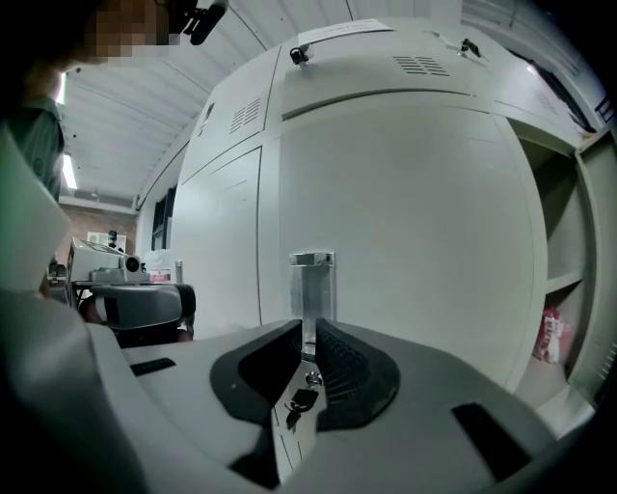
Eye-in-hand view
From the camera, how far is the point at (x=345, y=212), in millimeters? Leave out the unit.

119

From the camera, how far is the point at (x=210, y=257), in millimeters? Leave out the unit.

189

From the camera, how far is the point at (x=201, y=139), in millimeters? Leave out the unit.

247

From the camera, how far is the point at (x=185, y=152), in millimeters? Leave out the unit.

283

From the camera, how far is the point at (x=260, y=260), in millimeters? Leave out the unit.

151

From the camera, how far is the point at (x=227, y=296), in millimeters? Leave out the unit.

172

